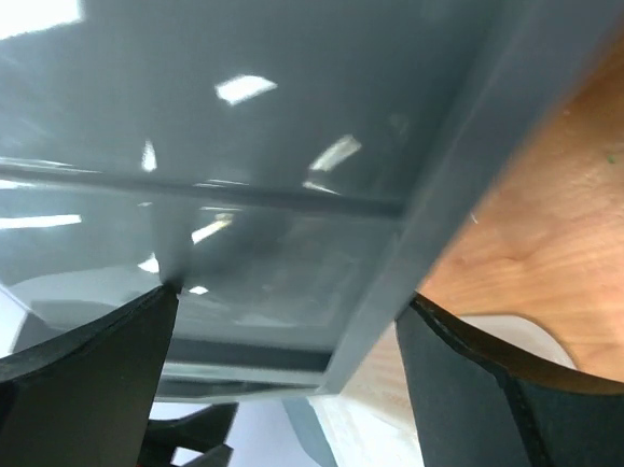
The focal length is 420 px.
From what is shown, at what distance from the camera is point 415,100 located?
82 mm

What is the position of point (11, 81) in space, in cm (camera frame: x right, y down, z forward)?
(-6.0, -3.0, 8.1)

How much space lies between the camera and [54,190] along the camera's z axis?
0.105m

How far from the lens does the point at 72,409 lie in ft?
0.267

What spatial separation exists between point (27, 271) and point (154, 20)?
0.356ft

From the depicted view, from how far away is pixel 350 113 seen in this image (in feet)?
0.279

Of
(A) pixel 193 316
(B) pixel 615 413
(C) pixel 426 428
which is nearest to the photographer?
(B) pixel 615 413

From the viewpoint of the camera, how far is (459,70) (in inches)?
3.00

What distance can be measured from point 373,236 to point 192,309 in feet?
0.258

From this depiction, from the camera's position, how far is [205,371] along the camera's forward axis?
0.580 feet

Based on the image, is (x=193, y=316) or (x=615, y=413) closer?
(x=615, y=413)

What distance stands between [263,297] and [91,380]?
0.209ft

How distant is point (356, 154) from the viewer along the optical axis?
0.306 feet

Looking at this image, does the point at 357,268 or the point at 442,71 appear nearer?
the point at 442,71

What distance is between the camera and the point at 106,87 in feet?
0.269

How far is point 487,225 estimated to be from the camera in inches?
11.44

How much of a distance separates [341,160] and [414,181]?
18 millimetres

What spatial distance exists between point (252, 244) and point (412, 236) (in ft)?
0.145

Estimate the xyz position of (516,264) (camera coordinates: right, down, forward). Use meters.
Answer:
(0.135, 0.020, 0.277)

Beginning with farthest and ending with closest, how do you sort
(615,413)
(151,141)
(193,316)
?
(193,316) → (151,141) → (615,413)

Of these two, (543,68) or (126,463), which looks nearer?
(543,68)

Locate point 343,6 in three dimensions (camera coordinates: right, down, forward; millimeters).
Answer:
(5, -37, 69)
